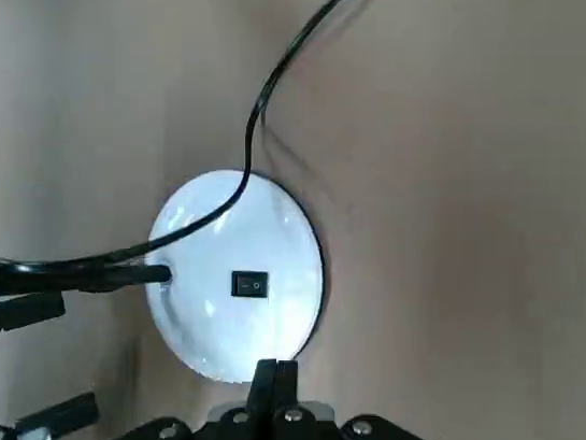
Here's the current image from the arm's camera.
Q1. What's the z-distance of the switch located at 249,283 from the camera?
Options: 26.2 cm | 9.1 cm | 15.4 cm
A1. 26.2 cm

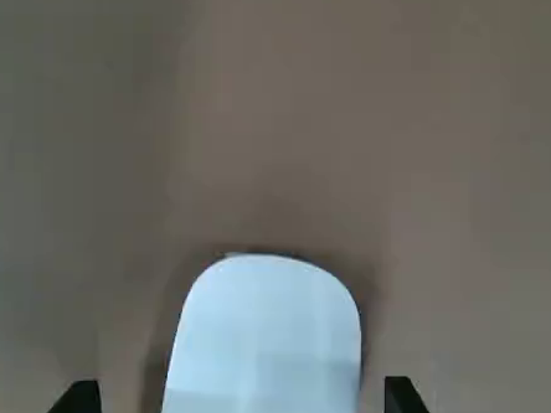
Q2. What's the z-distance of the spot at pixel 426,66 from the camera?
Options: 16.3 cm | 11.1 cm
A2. 16.3 cm

